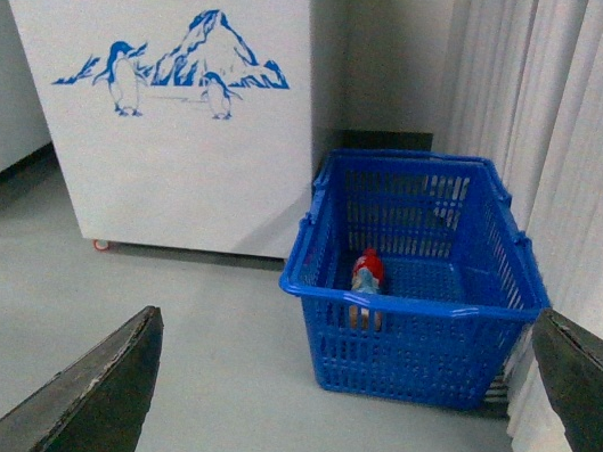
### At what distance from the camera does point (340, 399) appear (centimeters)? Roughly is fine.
~72 cm

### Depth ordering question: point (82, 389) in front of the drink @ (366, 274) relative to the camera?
yes

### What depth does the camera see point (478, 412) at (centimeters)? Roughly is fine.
~70 cm

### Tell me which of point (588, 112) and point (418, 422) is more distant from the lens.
point (418, 422)

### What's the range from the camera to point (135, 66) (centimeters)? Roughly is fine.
~76 cm

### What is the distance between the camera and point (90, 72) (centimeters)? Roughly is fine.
~78 cm

